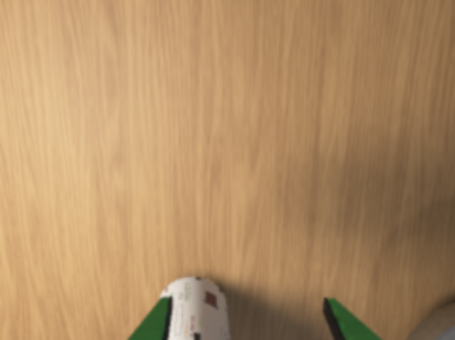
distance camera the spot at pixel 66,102 Close to 24.5 cm.
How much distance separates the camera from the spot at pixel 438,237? About 30.1 cm.
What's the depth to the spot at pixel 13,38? 22.9 cm.
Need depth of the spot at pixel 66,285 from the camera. About 29.3 cm from the camera.
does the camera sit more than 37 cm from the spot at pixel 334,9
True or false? False.
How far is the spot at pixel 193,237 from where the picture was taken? Roughly 28.7 cm.
